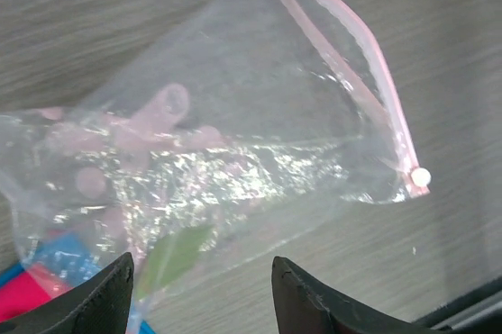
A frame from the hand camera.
<question>How far must the arm move sideways so the gripper is aligned with the pale pink zip strip?
(1) left by 145 millimeters
(2) right by 145 millimeters</question>
<answer>2</answer>
<question>Would a 130 millimeters advance of the TCP along its approach vector fall short of the pale pink zip strip?
(1) Yes
(2) No</question>
<answer>1</answer>
